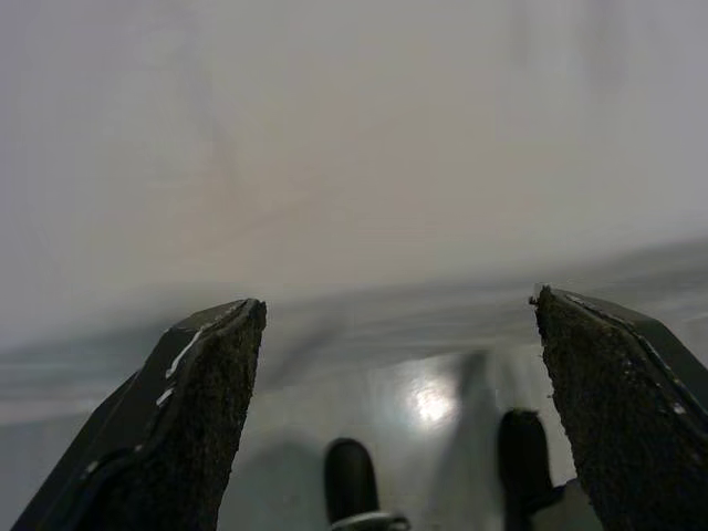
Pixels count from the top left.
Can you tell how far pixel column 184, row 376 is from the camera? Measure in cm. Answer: Looks like 6.8 centimetres.
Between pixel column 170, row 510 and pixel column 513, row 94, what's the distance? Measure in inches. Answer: Around 8.7 inches.
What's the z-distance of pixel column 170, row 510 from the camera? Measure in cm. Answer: Maybe 6.5 centimetres.
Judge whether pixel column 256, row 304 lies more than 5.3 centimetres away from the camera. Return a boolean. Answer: true
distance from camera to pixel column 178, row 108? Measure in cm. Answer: Pixel column 178, row 108 sits about 21.4 centimetres away.
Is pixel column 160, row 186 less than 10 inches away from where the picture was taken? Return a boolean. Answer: true
